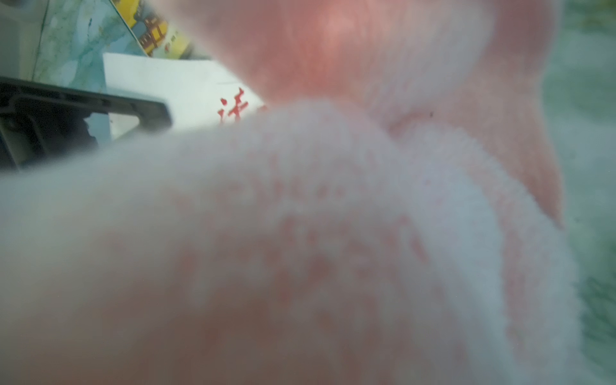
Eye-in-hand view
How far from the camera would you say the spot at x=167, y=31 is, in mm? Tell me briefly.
The camera sees the spot at x=167, y=31 at a depth of 151 mm.
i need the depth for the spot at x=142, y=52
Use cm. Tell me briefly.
In camera coordinates, the spot at x=142, y=52 has a depth of 16.8 cm.
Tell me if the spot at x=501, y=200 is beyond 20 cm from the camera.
Nope.
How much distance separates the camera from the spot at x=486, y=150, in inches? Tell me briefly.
Looking through the camera, the spot at x=486, y=150 is about 3.1 in away.
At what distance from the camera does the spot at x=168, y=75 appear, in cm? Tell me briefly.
From where the picture was taken, the spot at x=168, y=75 is about 14.9 cm away.
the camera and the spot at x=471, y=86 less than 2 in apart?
Nope.
